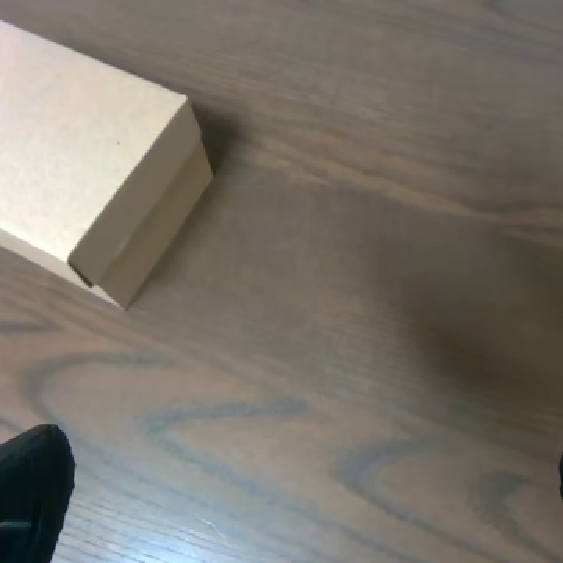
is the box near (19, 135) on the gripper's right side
No
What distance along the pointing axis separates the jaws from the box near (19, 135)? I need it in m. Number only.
0.255
